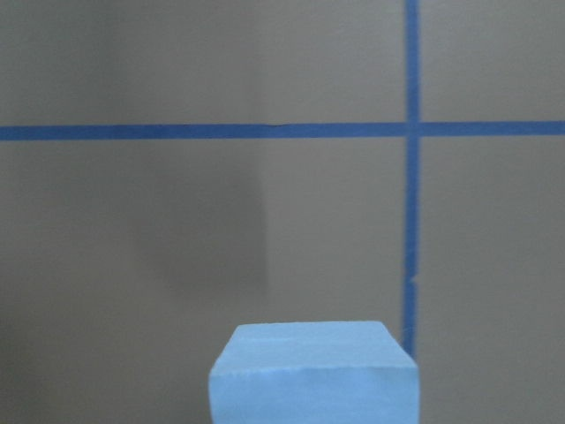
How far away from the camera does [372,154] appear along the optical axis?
284 mm

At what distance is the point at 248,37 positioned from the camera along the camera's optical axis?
0.28 meters

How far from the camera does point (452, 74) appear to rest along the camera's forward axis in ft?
0.93

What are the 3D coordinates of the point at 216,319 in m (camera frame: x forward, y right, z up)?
(0.285, -0.046, -0.073)

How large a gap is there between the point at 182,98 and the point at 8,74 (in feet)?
0.40

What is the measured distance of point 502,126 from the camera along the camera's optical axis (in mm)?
284

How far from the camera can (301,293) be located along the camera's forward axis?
0.934 feet

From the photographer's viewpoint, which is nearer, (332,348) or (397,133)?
(332,348)

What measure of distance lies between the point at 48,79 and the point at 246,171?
0.495 ft

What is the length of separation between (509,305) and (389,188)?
0.12 metres

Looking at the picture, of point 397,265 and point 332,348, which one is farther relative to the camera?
point 397,265

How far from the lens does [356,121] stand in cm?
28.3

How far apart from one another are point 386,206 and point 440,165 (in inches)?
1.84

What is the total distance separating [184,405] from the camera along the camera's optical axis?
285 millimetres

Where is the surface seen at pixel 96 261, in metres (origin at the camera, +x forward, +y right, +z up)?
(0.283, -0.128, -0.033)

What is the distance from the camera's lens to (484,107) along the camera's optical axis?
284 mm

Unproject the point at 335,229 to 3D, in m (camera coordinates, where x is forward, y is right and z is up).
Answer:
(0.284, 0.036, -0.011)

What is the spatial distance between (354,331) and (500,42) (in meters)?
0.24

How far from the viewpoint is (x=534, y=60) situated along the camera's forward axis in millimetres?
284

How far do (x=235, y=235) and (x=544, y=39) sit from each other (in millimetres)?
255
